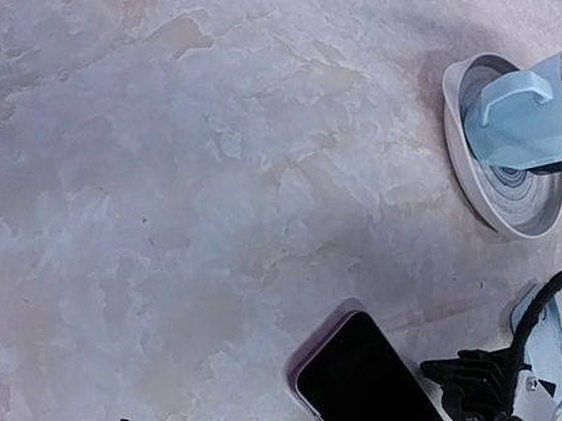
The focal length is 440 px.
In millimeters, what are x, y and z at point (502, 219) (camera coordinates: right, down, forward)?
(184, 6, 338)

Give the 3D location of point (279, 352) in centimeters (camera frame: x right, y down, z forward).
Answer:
(-0.2, 8.5, 25.7)

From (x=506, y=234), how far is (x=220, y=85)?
0.27m

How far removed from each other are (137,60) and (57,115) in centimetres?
5.9

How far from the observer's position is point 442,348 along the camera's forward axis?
1.046 ft

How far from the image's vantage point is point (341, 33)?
32.7cm

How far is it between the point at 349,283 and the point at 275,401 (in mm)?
91

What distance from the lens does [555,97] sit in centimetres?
26.0

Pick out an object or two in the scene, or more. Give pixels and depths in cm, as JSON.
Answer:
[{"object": "light blue mug", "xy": [537, 118], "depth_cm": 27.9}]

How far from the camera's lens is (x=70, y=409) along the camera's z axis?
197 millimetres

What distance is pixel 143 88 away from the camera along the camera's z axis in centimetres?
24.7

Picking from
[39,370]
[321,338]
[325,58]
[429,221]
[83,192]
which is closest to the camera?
[39,370]

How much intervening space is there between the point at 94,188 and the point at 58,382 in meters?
0.10

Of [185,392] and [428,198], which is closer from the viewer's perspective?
[185,392]

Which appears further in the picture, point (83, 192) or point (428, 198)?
point (428, 198)

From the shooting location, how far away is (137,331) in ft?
0.73

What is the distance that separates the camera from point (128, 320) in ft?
0.73

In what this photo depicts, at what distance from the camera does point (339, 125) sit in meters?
0.31
